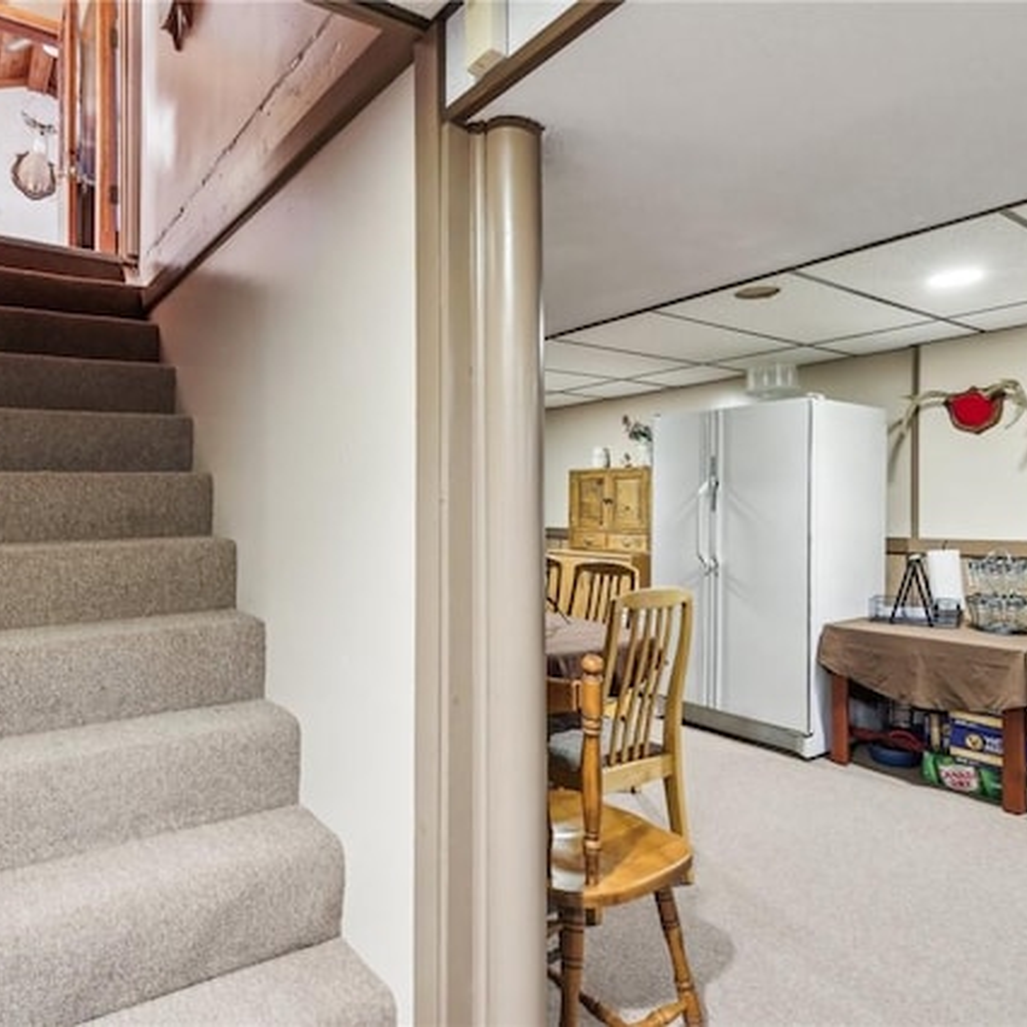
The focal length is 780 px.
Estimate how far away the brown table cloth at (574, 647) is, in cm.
260.9
